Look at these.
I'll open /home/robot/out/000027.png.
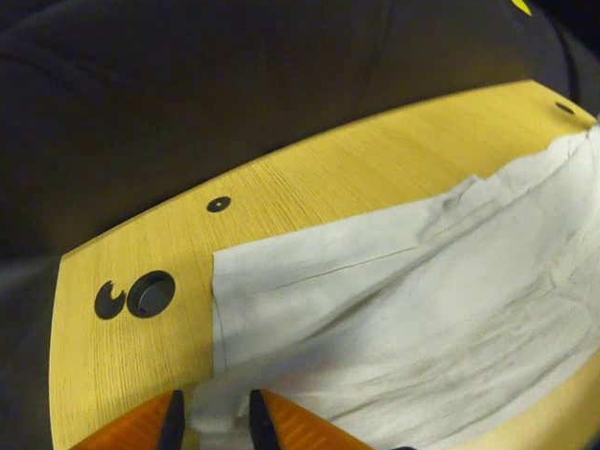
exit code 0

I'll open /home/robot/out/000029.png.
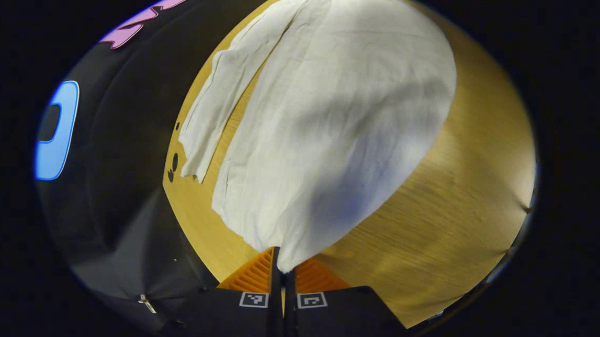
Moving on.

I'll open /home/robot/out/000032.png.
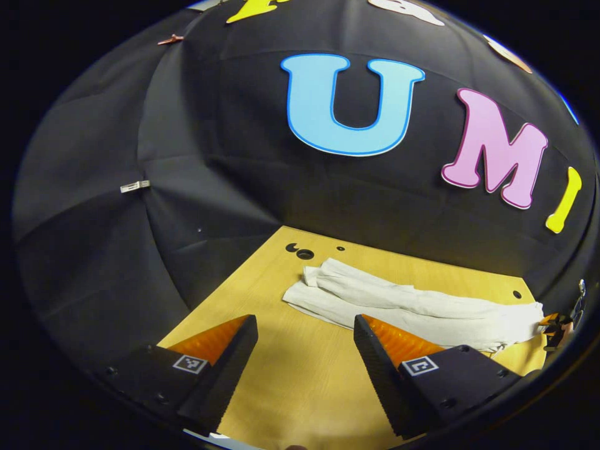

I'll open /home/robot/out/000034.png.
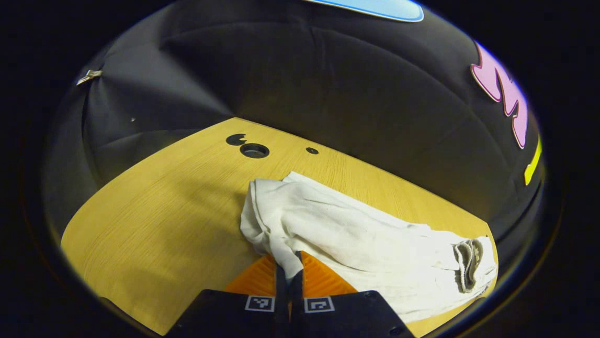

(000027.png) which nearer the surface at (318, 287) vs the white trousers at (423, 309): the white trousers at (423, 309)
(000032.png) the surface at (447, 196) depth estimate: 16.4 inches
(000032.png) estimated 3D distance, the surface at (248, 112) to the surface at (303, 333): 25.0 inches
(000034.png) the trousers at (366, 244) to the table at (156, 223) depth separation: 1.8 inches
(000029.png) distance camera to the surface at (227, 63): 10.2 inches
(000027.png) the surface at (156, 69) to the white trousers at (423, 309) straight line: 11.1 inches
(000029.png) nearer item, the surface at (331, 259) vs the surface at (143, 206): the surface at (331, 259)
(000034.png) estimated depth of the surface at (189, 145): 10.1 inches
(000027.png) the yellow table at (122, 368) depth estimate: 7.7 inches
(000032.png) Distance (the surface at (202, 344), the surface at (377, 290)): 18.7 inches
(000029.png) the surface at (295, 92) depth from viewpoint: 6.2 inches
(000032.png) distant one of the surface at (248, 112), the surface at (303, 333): the surface at (248, 112)
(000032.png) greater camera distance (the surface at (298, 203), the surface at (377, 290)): the surface at (298, 203)
